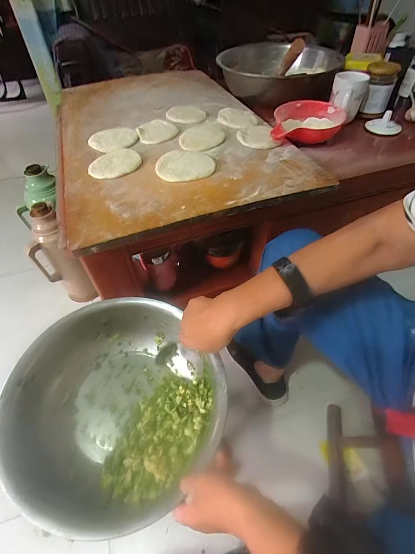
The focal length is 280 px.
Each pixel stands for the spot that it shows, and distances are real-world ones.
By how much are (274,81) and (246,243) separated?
431mm

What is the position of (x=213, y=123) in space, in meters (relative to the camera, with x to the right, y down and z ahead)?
(0.016, -0.393, 0.719)

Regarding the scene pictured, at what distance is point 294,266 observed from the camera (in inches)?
13.69

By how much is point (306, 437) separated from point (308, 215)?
572 mm

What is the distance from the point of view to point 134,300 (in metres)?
0.533

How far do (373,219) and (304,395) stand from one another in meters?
0.631

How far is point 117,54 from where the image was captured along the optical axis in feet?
4.709

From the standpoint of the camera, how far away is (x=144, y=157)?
2.031 feet

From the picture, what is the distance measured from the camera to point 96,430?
1.591 ft

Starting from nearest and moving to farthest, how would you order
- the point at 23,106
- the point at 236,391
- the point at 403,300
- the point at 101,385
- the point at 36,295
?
the point at 403,300 < the point at 101,385 < the point at 236,391 < the point at 36,295 < the point at 23,106

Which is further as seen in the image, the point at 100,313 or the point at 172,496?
the point at 100,313

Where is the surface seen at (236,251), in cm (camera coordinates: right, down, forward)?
(8.5, -7.4, 82.6)

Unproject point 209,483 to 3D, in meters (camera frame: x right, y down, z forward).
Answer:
(0.002, 0.235, 0.321)

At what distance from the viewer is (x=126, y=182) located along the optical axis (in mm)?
558

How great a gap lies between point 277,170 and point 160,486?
1.924ft

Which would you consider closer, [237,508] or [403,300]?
[237,508]

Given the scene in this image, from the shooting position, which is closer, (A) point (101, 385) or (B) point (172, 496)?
(B) point (172, 496)

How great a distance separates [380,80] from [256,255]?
53.9cm

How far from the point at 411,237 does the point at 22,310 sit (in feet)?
4.364

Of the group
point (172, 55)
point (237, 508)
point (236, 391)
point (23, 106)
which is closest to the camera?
point (237, 508)

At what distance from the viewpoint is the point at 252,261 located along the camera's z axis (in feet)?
2.746

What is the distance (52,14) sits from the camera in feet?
4.139

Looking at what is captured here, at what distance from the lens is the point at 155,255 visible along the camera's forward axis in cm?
67.8
